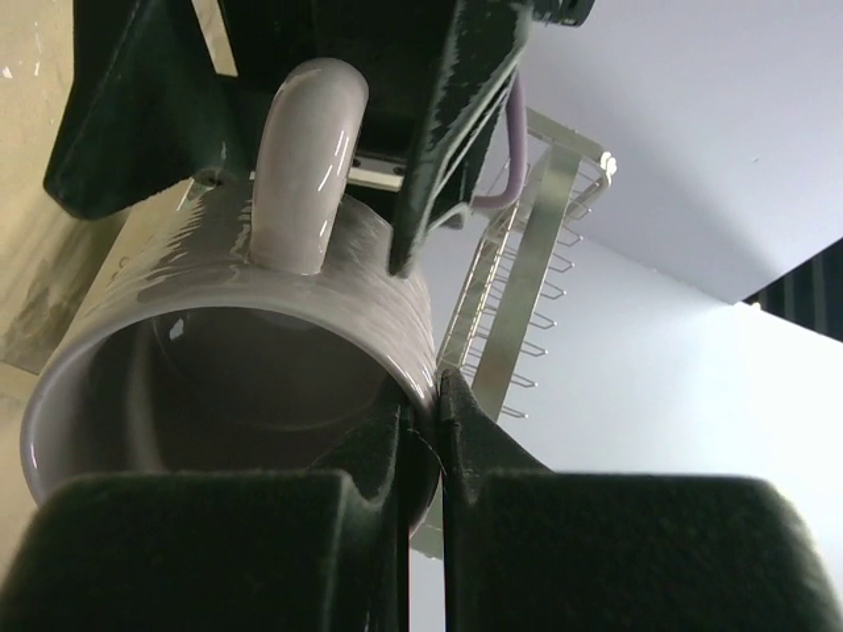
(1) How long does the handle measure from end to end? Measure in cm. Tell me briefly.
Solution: 4.3 cm end to end.
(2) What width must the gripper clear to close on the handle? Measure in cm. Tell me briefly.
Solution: Just about 1.7 cm.
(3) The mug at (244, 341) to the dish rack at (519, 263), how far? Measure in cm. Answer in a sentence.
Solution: That's roughly 32.3 cm.
